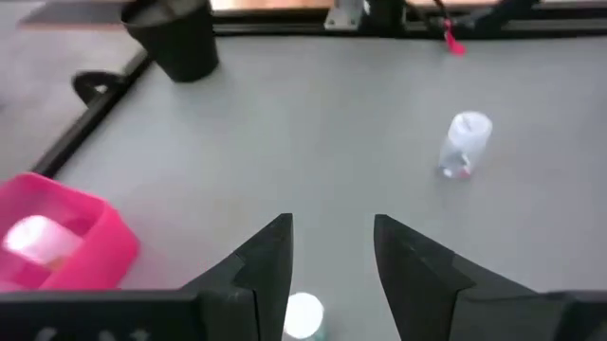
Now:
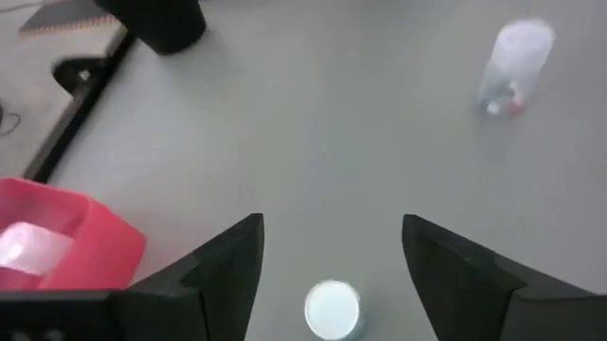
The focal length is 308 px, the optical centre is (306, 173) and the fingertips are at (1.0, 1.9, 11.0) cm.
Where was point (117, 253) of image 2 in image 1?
[118, 255]
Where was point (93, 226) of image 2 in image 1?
[103, 229]
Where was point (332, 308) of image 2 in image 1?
[301, 314]
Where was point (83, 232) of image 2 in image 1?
[94, 233]
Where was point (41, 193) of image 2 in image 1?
[57, 192]
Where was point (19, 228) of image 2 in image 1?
[39, 222]
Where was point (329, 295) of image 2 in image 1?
[300, 305]
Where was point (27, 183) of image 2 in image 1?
[46, 180]
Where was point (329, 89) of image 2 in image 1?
[318, 134]
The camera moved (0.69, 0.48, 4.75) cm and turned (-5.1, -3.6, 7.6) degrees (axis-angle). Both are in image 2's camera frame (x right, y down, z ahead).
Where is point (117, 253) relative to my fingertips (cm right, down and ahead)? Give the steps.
Same point in image 1: (118, 255)
Lens distortion: small
Corrected for the turn = (118, 255) rotated by (5.1, 3.6, -7.6) degrees = (157, 245)
Disparity in x = 157 - 117 = 40 px
Pixels from centre = 157 - 306 = -149 px
Depth = (focal length * move right - pixels from centre * move ahead) / disparity = (308 * 0.69 - (-149) * 4.75) / 40 = (212.52 - (-707.75)) / 40 = 920.27 / 40 = 23.0 cm
Right of the camera: about -14.3 cm
Down from the camera: about 6.1 cm
From the fingertips = (right, down, depth) - fingertips = (-14.3, 6.1, 23.0) - (1.0, 1.9, 11.0) = (-15.3, 4.2, 12.0) cm
Between the fingers? no
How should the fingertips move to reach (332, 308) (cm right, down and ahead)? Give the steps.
Same point in image 1: (301, 314)
Lens distortion: small
Corrected for the turn = (301, 314) rotated by (5.1, 3.6, -7.6) degrees = (336, 281)
Disparity in y = 281 - 308 = -27 px
Pixels from centre = 281 - 173 = 108 px
Depth = (focal length * move down - pixels from centre * move ahead) / disparity = (308 * 0.48 - 108 * 4.75) / (-27) = (147.84 - 513) / (-27) = -365.16 / (-27) = 13.5 cm
Right of the camera = (x - centre x) * depth / focal length = (332 - 306) * 13.5 / 308 = 1.1 cm
Down from the camera = (y - centre y) * depth / focal length = (308 - 173) * 13.5 / 308 = 5.9 cm
From the fingertips = (right, down, depth) - fingertips = (1.1, 5.9, 13.5) - (1.0, 1.9, 11.0) = (0.1, 4.0, 2.5) cm
Between the fingers? no
